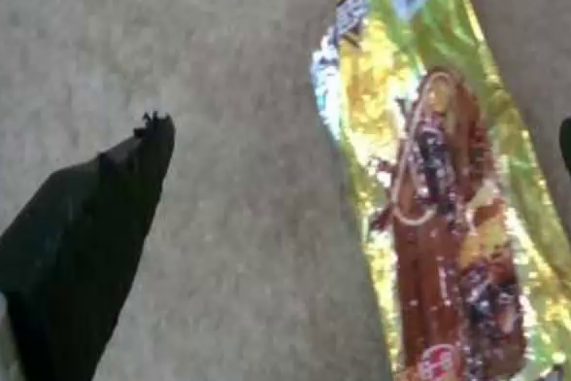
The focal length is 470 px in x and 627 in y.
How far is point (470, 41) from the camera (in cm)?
16.4
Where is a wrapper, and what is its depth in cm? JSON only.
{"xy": [500, 354], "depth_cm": 16.2}
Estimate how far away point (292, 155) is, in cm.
20.5
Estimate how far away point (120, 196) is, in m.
0.094
